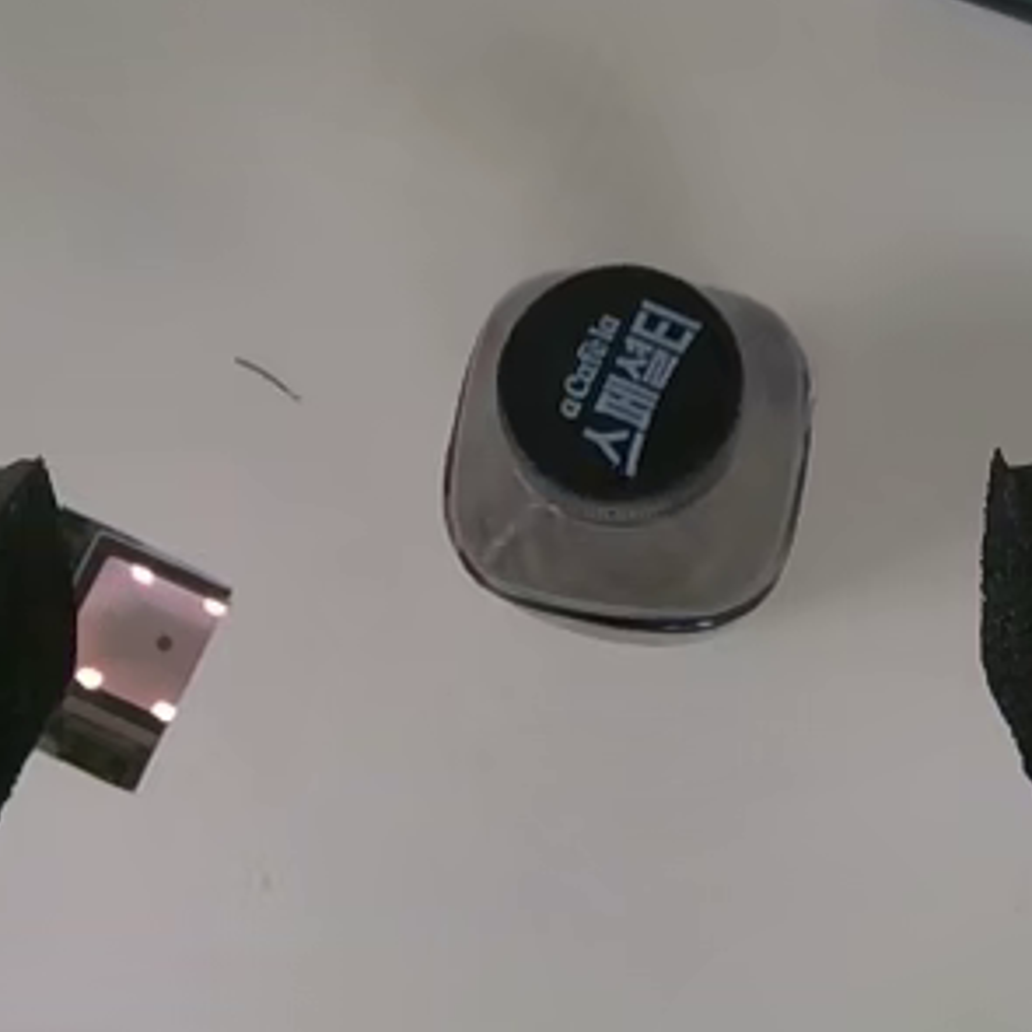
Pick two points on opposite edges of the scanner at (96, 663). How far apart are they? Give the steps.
Real size ≈ 5.9 cm
Opposite edges: (52, 752), (153, 552)
Apparent size = √((153 - 52)² + (752 - 552)²) = 224 px
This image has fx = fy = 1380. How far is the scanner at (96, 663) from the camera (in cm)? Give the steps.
Distance from the camera = focal length · real size / apparent size = 1380 · 5.9 / 224 = 36.3 cm
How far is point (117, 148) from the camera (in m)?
0.403
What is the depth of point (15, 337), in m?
0.391
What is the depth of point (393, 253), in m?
0.391
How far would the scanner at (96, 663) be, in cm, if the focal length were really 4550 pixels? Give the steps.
Distance from the camera = focal length · real size / apparent size = 4550 · 5.9 / 224 = 119.8 cm
